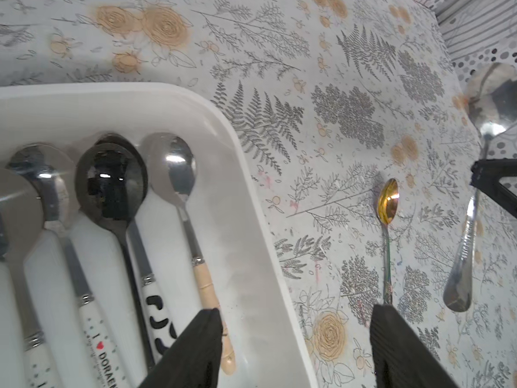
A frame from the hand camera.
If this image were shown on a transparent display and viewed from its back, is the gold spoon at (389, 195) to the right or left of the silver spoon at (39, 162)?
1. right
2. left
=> 2
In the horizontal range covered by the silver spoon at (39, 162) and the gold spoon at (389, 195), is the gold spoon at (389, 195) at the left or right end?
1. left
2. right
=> 2
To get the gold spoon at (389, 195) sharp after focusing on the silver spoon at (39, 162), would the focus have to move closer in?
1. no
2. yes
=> 1
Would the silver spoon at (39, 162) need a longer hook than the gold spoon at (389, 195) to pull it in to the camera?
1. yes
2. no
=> 2
